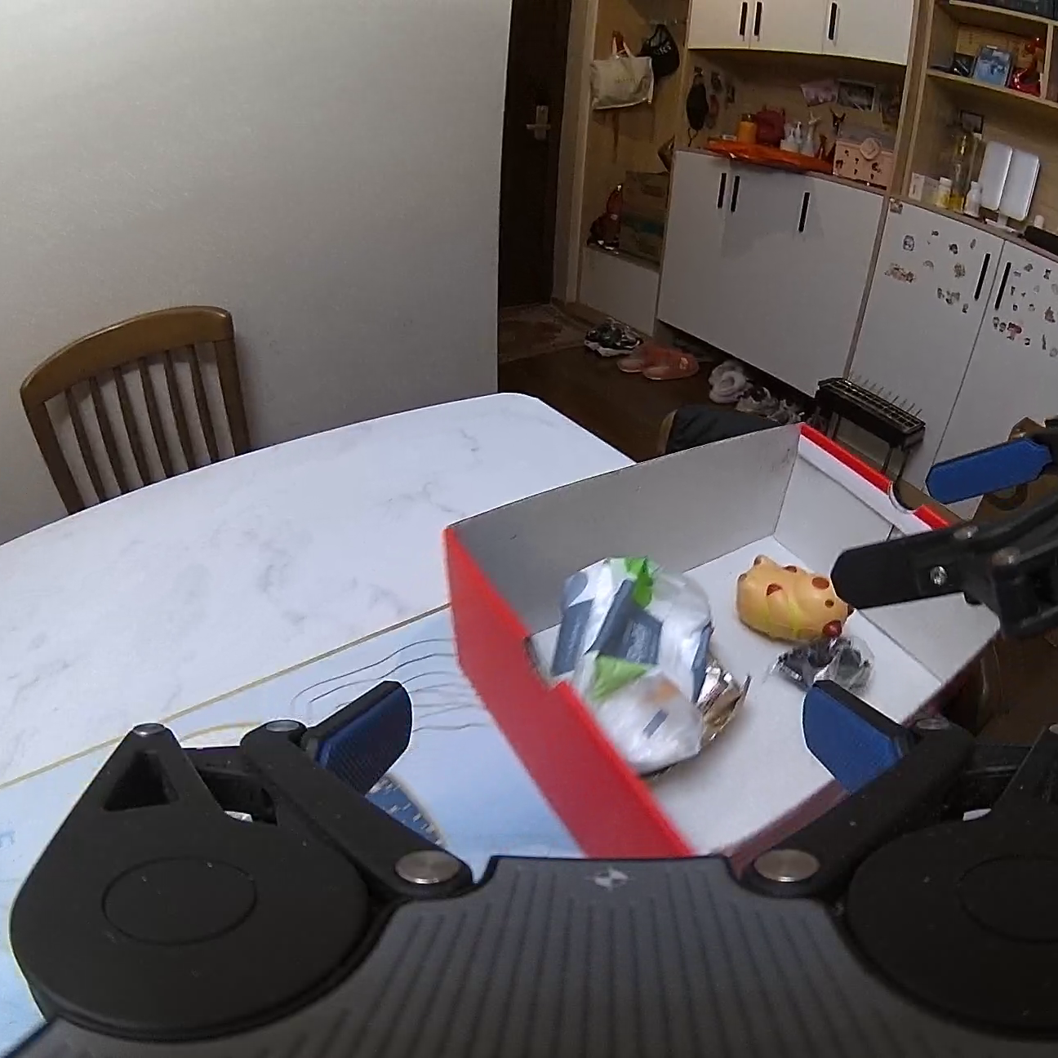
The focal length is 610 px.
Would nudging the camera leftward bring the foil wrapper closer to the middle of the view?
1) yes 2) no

2

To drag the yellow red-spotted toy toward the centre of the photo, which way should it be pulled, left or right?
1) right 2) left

2

